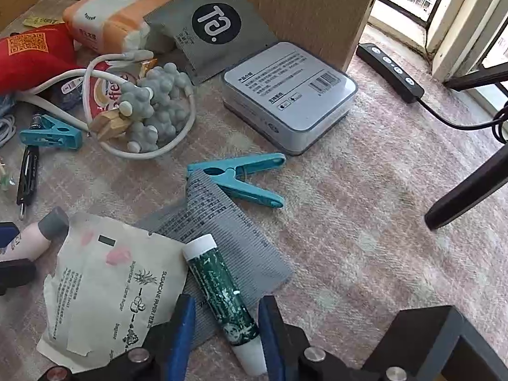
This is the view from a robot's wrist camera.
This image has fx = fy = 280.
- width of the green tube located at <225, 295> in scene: 1.4 cm
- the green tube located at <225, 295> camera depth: 11.2 cm
